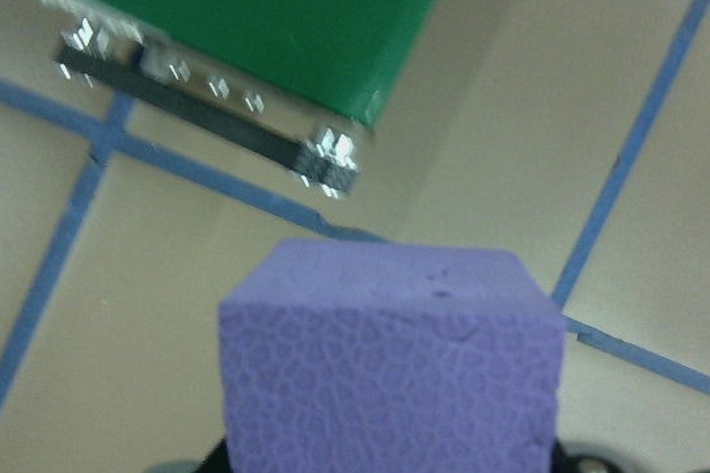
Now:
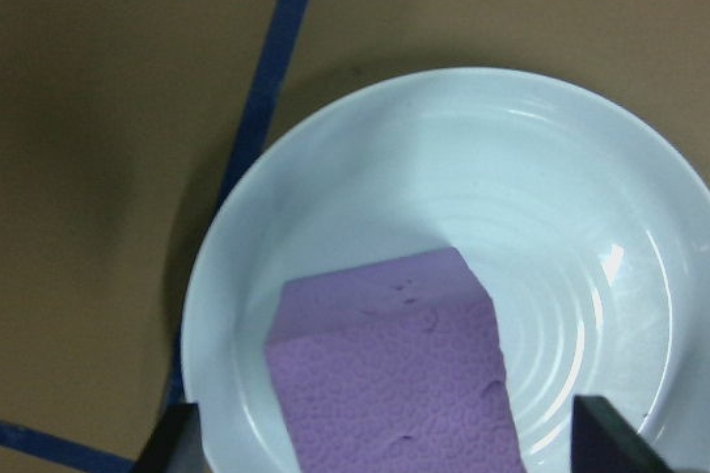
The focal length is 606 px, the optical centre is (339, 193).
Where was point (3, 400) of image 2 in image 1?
out of view
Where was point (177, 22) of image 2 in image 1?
hidden
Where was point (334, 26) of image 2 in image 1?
hidden
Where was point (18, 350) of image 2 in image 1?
out of view
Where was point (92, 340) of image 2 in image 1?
out of view
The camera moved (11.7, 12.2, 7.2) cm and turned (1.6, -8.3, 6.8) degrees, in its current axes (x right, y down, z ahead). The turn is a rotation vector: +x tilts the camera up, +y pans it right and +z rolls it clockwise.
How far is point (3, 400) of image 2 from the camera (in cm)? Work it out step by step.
Same point in image 1: out of view, so can't triangulate
Depth ≈ 23.7 cm
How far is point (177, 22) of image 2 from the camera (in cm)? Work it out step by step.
Same point in image 1: hidden, so can't triangulate
Depth ≈ 21.5 cm
